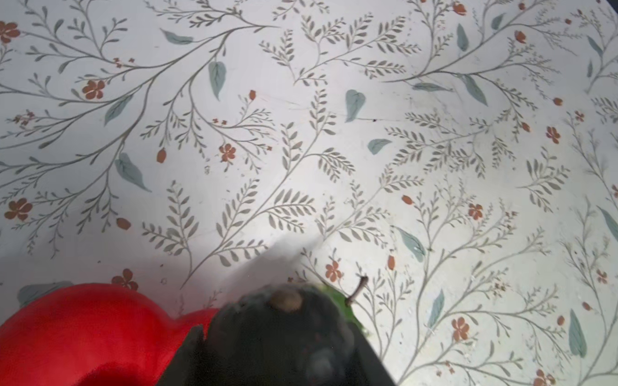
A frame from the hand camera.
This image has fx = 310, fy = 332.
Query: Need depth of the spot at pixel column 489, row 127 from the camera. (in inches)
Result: 12.3
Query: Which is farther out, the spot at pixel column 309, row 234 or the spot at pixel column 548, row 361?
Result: spot at pixel column 548, row 361
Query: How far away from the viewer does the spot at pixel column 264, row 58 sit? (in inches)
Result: 10.0
